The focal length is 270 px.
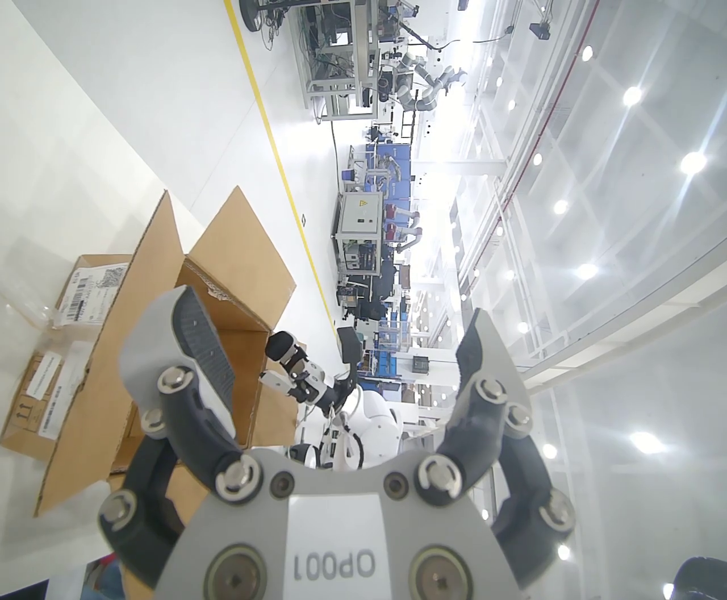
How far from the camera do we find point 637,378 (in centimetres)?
297.2

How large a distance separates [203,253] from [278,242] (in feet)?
7.63

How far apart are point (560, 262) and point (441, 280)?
2.72 meters

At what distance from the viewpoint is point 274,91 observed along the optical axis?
2253 mm

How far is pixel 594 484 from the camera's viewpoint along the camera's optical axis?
338.1 centimetres

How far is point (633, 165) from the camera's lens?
117.96 inches

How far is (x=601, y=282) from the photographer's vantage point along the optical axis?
3.53 metres

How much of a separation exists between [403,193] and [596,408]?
510.1cm

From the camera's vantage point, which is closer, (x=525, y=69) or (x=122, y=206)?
(x=122, y=206)

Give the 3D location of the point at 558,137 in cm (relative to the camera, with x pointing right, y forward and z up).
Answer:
(357.4, 432.6, 265.4)

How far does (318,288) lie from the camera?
13.223 feet

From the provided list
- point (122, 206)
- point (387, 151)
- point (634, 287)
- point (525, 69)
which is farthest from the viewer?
point (387, 151)

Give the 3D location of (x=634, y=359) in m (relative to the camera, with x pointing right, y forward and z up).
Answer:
(3.473, 3.030, -0.768)

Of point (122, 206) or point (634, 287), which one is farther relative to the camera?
point (634, 287)

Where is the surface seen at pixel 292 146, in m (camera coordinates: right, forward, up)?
(-0.542, 2.743, 1.515)

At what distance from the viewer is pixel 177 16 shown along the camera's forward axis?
1.15 meters

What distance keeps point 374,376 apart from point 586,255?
195.07 inches

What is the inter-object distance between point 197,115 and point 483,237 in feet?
20.77

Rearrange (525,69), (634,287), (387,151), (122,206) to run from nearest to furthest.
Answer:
(122,206), (634,287), (525,69), (387,151)

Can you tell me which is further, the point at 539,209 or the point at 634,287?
the point at 539,209

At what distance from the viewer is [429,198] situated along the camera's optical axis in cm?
679.6

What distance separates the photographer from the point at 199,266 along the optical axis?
33.6 cm

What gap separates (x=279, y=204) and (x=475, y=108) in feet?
19.39
